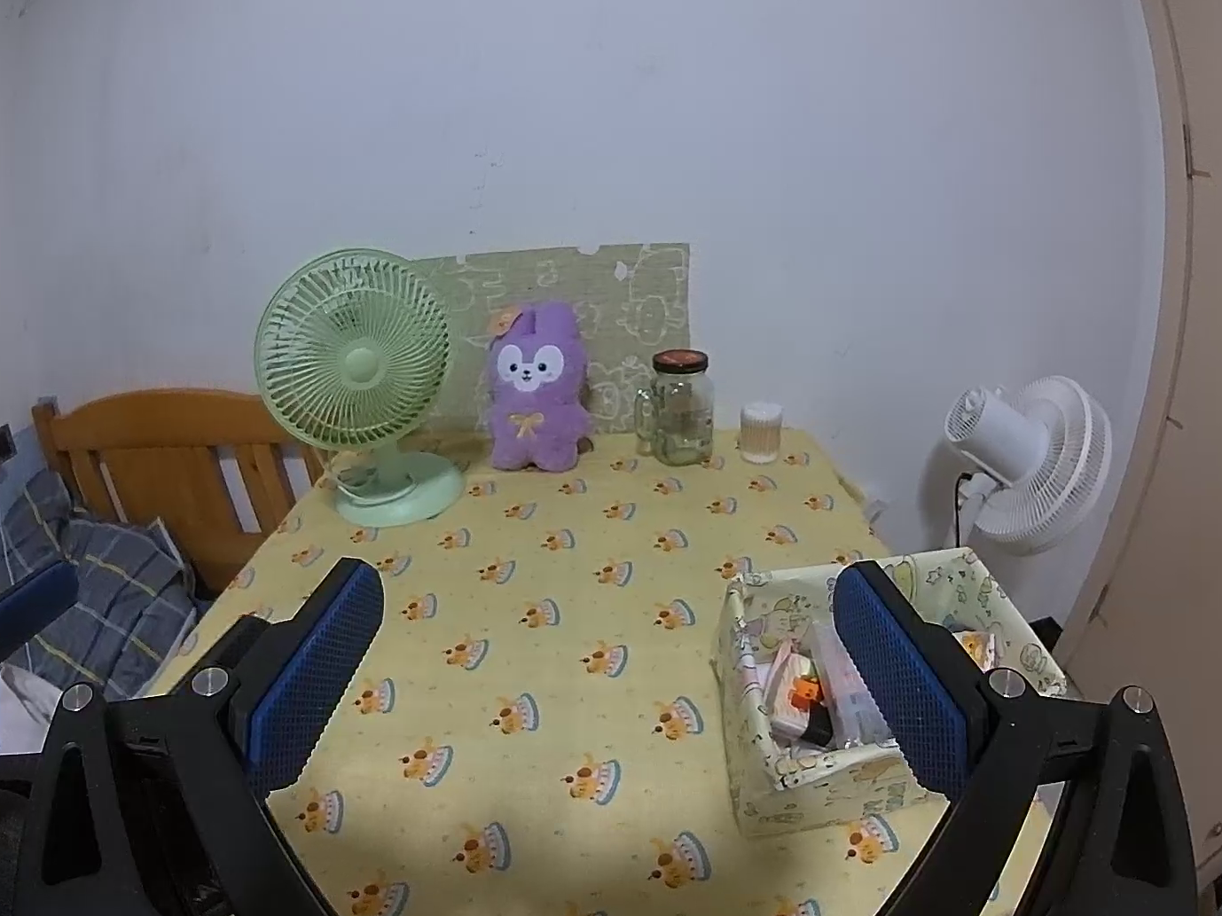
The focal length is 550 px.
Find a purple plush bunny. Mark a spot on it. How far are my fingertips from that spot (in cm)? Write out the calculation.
Where the fingertips would meet: pixel (611, 559), depth ~ 12.9 cm
Purple plush bunny: pixel (539, 419), depth ~ 70.2 cm
Ahead = object depth - fingertip depth = 70.2 - 12.9 = 57.3 cm
Right of the fingertips ~ -8.8 cm
Down from the fingertips ~ -2.3 cm
Distance = sqrt(ahead**2 + right**2 + down**2) = sqrt(57.3**2 + (-8.8)**2 + (-2.3)**2) = 58.0 cm
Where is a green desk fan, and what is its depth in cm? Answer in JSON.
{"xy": [352, 335], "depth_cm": 49.4}
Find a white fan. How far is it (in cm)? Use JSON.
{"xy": [1042, 443], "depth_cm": 61.8}
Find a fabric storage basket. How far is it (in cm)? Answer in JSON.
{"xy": [780, 792], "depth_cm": 20.9}
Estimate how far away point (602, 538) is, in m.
0.572
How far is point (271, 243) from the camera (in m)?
0.716
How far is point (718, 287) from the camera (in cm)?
75.2
